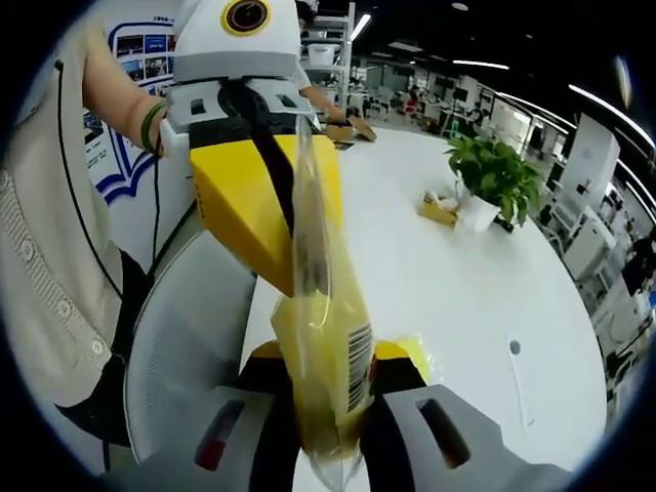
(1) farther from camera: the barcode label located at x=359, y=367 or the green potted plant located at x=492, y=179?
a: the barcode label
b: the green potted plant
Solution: b
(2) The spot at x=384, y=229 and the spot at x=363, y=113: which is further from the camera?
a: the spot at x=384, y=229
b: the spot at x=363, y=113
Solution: b
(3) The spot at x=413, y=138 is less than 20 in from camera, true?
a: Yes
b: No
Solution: b
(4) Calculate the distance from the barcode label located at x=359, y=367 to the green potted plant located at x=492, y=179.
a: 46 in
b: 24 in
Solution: b
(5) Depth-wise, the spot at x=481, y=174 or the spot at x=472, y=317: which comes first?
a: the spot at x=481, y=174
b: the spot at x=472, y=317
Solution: b
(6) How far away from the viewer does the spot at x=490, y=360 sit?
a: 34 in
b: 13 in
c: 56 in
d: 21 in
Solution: b
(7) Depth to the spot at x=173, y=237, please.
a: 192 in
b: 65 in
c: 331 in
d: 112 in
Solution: b
